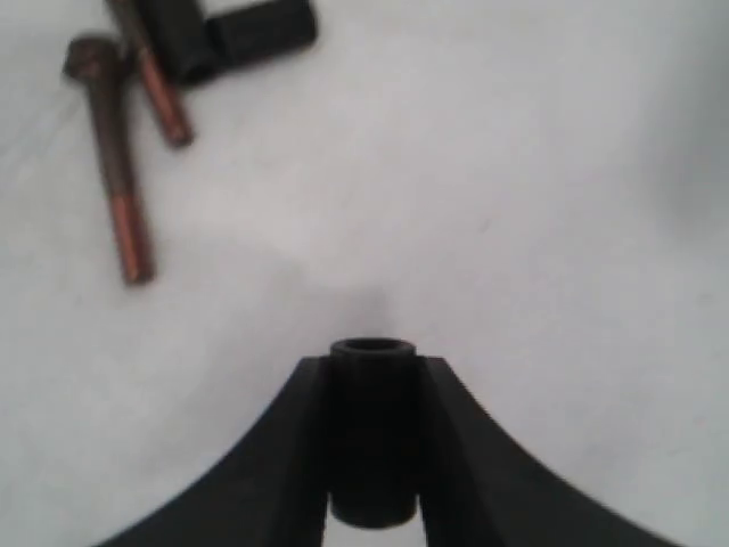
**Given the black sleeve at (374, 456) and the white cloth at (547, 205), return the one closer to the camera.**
the black sleeve

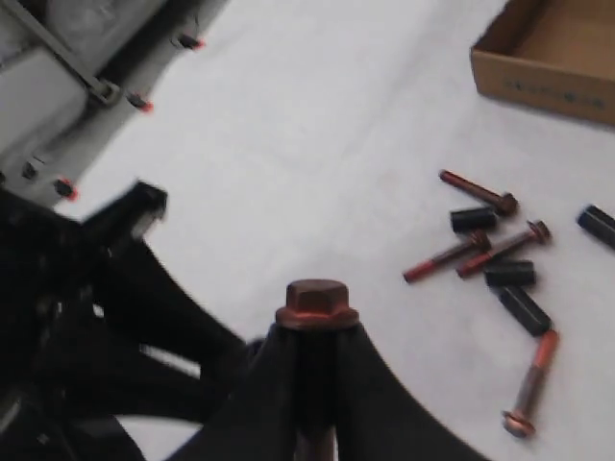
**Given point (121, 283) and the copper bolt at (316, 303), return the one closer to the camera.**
the copper bolt at (316, 303)

